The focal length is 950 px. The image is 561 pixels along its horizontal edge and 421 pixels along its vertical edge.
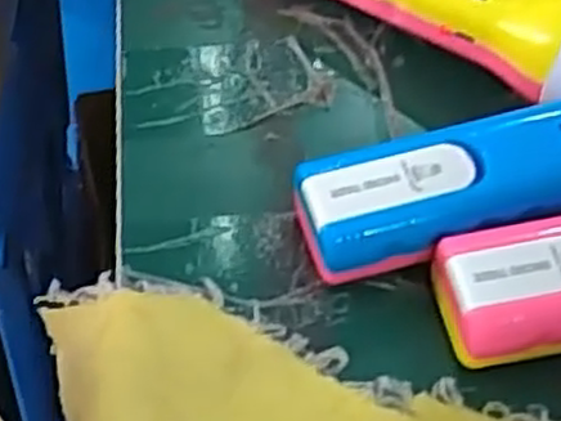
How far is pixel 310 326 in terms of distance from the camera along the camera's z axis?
337 mm

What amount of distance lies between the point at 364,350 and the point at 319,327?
0.017 meters

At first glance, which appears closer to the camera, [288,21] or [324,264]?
[324,264]

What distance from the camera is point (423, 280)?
350 millimetres

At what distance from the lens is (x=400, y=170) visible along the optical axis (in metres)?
0.333

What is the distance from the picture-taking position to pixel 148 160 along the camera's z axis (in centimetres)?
37.4

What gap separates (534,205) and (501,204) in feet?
0.039

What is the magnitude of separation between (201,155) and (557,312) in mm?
146

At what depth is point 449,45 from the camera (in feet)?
1.290

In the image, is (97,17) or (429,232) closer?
(429,232)

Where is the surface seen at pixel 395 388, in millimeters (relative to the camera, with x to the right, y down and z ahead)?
(37, 58, 319)

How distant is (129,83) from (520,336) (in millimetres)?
186

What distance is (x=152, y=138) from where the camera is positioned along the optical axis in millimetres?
380

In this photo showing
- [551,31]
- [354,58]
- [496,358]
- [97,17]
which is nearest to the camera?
[496,358]

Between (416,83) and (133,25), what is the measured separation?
12.6 cm

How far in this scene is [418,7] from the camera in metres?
0.390

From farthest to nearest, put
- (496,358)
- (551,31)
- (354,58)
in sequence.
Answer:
1. (354,58)
2. (551,31)
3. (496,358)

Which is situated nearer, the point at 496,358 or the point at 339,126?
the point at 496,358

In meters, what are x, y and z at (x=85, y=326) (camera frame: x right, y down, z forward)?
(-0.072, 0.043, 0.349)

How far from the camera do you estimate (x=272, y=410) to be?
313mm

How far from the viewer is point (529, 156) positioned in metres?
0.338

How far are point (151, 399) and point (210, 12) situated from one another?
0.186 metres

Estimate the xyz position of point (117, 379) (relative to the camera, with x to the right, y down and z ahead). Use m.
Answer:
(-0.054, 0.056, 0.317)
